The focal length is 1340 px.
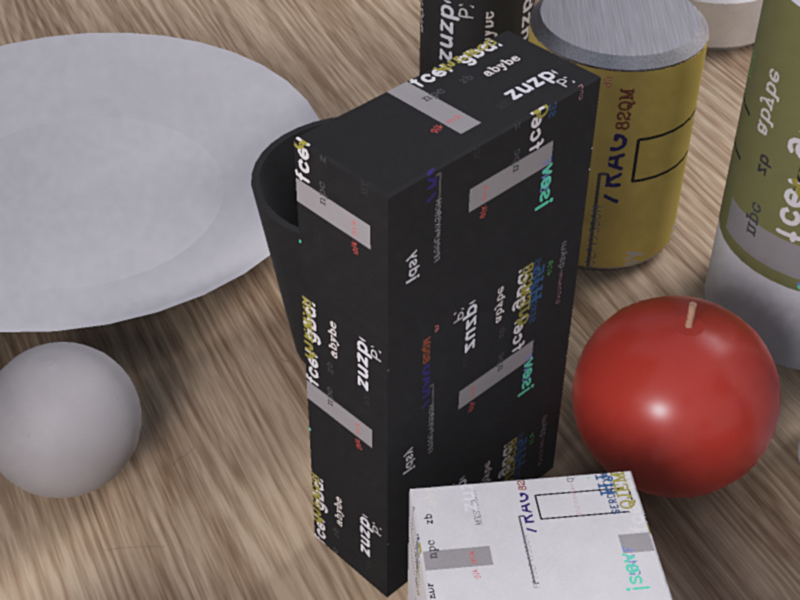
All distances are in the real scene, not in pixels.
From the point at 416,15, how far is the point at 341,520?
1.299 ft

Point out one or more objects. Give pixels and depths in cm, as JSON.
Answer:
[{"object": "box", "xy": [439, 287], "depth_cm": 39.2}, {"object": "can", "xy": [631, 115], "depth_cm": 54.4}]

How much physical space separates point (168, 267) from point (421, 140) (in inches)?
9.72

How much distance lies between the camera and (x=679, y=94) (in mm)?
547

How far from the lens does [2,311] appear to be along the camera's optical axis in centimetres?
55.5

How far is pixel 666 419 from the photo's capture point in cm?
45.8

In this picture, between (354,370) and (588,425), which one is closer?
(354,370)

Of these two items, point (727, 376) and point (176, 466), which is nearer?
point (727, 376)

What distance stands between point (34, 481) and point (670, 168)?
0.952 feet

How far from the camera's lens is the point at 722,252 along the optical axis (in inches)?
22.02

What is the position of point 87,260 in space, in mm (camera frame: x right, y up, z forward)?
(-139, 18, 598)

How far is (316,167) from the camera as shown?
371 mm

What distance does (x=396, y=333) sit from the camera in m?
0.387

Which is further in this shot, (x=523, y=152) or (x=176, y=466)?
(x=176, y=466)

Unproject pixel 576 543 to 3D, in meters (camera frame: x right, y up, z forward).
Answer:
(0.052, -0.072, 0.397)

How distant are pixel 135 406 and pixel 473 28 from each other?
23.9 centimetres

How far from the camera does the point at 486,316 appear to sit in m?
0.420

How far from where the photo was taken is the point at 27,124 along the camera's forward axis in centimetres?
67.9
